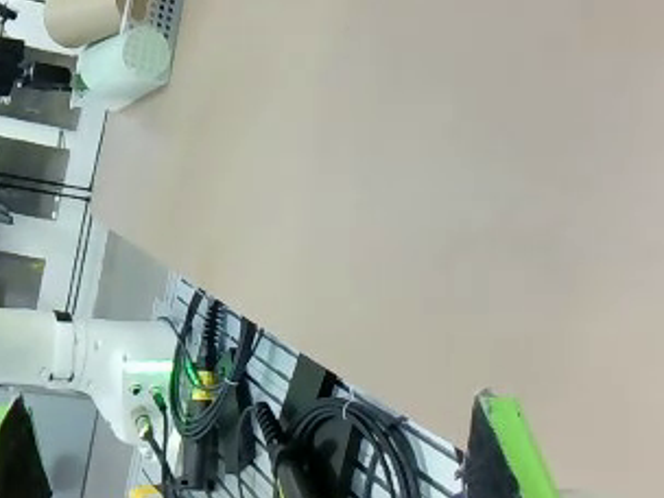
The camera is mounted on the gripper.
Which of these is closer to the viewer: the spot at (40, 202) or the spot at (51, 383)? The spot at (51, 383)
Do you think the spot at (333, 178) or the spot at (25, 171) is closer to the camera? The spot at (333, 178)
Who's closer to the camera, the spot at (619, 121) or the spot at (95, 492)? The spot at (619, 121)
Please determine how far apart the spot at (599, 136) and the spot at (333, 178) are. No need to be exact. 241 mm
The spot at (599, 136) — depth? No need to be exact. 345 mm
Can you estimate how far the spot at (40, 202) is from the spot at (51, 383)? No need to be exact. 3330 mm
